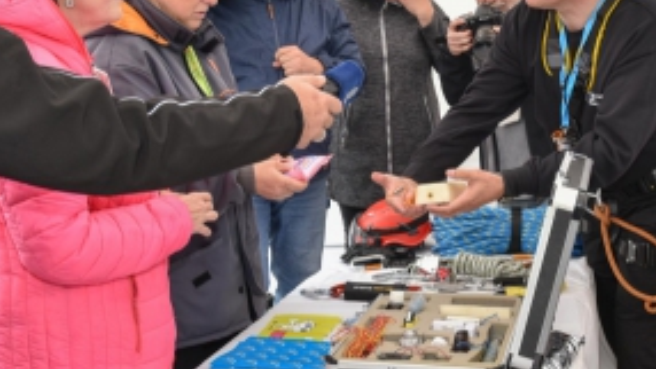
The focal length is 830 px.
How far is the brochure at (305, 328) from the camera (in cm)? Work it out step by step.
Opposite edges: (265, 324), (338, 327)
Physical span: about 18.1 cm
Span in pixels = sqrt((338 - 265)^2 + (327 - 324)^2) = 73 px
Distance = focal length * physical span / span in pixels = 830 * 18.1 / 73 = 205.8 cm
